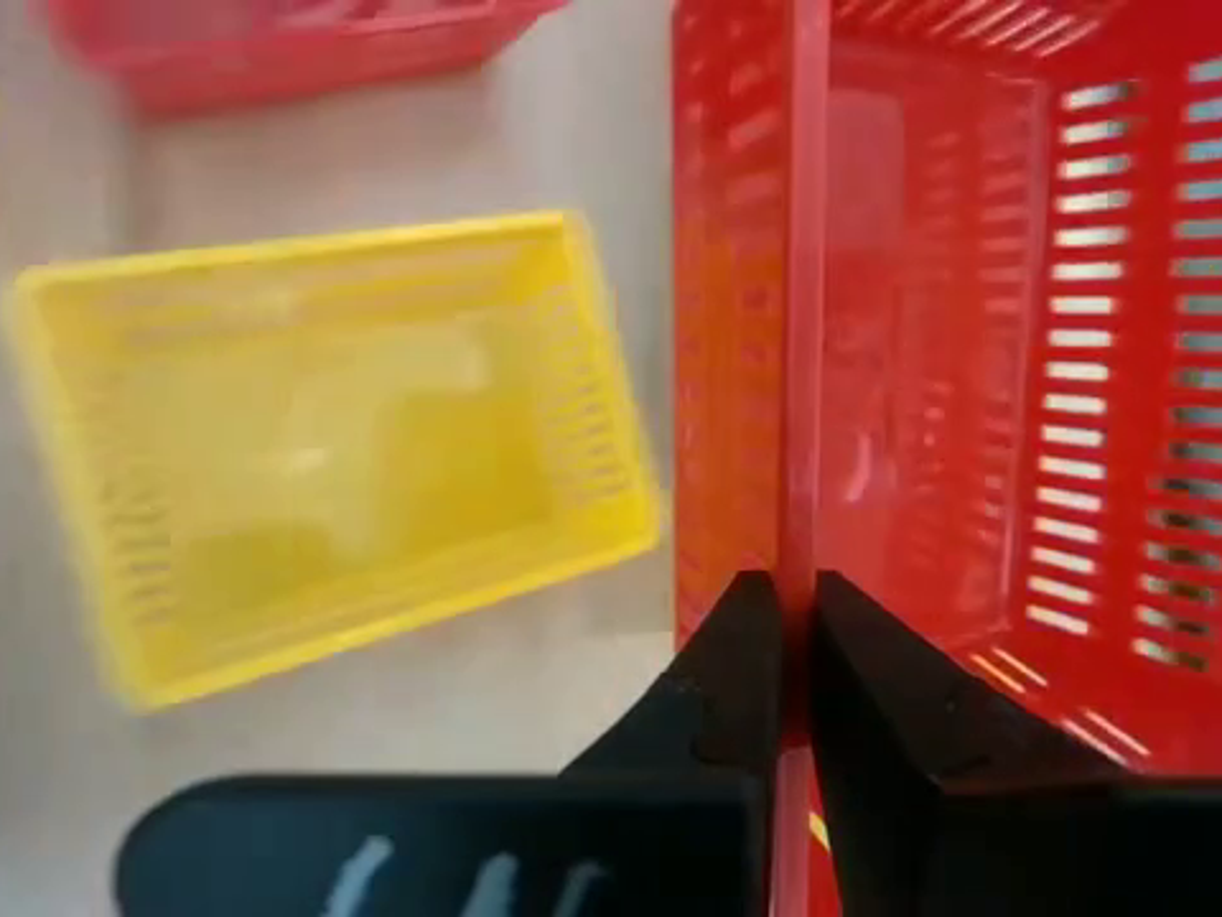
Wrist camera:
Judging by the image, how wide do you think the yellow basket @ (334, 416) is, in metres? 0.150 metres.
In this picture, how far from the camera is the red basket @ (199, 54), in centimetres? 22.2 centimetres.
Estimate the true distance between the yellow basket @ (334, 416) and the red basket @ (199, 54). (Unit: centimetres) 11.0 centimetres.
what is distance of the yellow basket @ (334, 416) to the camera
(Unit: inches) 10.8 inches.
